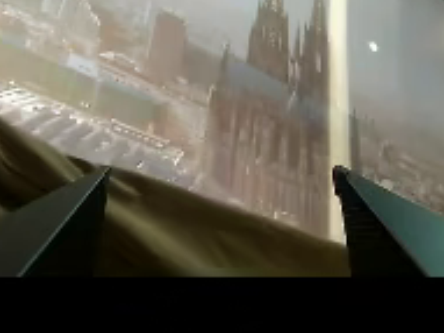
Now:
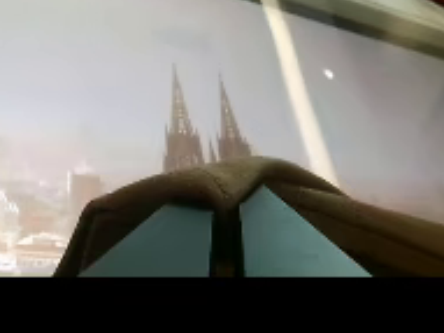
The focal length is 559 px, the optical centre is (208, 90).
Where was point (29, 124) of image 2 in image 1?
[58, 20]
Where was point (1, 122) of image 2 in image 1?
[21, 6]
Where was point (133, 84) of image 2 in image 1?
[206, 6]
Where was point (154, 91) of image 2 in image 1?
[230, 23]
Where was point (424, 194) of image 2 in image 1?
out of view
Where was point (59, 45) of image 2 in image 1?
out of view
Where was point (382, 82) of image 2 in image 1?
out of view
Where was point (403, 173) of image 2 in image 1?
out of view
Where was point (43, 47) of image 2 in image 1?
out of view
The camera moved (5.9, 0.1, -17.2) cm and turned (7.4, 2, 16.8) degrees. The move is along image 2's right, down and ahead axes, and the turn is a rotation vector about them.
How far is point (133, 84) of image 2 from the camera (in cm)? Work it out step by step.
In image 1: (206, 6)
Lens distortion: small
With the camera's turn undone = (206, 6) rotated by (-7.4, -2, -16.8) degrees = (173, 85)
Disparity in x = 173 − 133 = 40 px
Pixels from centre = 173 − 208 = -35 px
Depth = (focal length × move right − pixels from centre × move ahead) / disparity = (559 × 5.9 − (-35) × (-17.2)) / 40 = (3298.1 − 602) / 40 = 2696.1 / 40 = 67.4 cm
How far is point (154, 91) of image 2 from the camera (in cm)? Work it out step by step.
In image 1: (230, 23)
Lens distortion: small
With the camera's turn undone = (230, 23) rotated by (-7.4, -2, -16.8) degrees = (201, 94)
Disparity in x = 201 − 154 = 47 px
Pixels from centre = 201 − 208 = -7 px
Depth = (focal length × move right − pixels from centre × move ahead) / disparity = (559 × 5.9 − (-7) × (-17.2)) / 47 = (3298.1 − 120.4) / 47 = 3177.7 / 47 = 67.6 cm
